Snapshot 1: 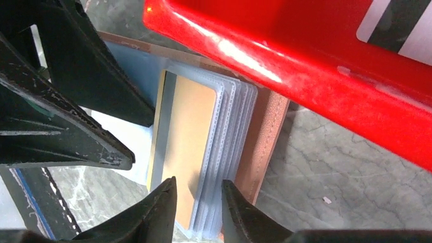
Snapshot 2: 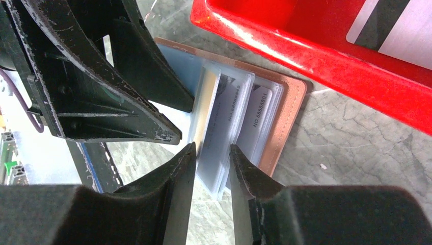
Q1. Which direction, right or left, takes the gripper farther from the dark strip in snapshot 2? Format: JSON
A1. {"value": "left"}

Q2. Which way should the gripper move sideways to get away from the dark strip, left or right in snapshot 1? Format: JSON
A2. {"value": "left"}

